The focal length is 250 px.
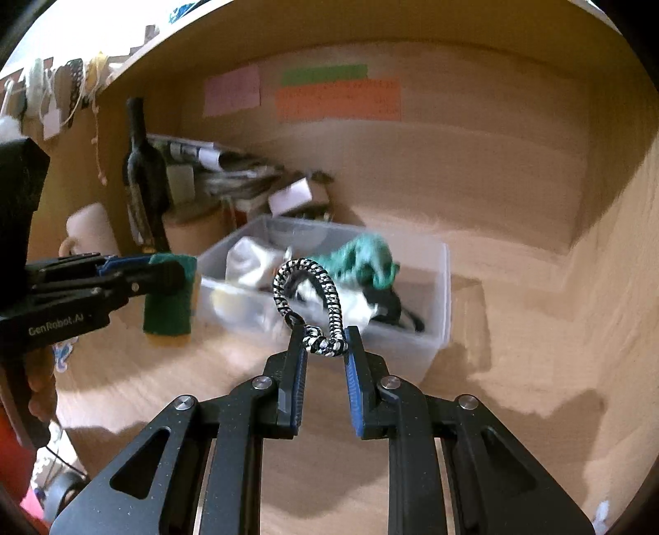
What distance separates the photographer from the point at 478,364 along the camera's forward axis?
0.211m

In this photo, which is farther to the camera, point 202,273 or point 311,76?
point 311,76

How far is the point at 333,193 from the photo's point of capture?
1.341 feet

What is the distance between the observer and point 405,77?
0.264 metres

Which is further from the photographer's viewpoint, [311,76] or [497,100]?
[311,76]

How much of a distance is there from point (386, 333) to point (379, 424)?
0.108 metres

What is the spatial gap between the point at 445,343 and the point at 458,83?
1.090 feet

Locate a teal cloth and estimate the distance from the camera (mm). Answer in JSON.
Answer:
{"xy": [367, 259], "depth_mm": 218}

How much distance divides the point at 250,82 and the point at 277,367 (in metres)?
0.463

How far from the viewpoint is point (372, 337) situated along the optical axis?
0.174 m

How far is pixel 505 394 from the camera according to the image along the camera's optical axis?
6.88 inches

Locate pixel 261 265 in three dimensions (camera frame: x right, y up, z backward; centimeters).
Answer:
(-6.9, 0.7, -27.2)

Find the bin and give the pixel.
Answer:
[437, 288]

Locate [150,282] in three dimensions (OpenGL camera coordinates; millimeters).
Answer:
(-102, -6, -123)

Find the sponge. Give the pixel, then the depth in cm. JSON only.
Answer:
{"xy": [169, 305], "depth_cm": 14.3}

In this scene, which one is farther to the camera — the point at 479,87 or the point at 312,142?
the point at 312,142

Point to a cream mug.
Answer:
(89,231)

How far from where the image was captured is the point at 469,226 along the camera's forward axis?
345 millimetres

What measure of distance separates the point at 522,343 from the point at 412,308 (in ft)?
0.485

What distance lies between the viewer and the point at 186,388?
200 mm

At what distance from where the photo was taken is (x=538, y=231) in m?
0.292
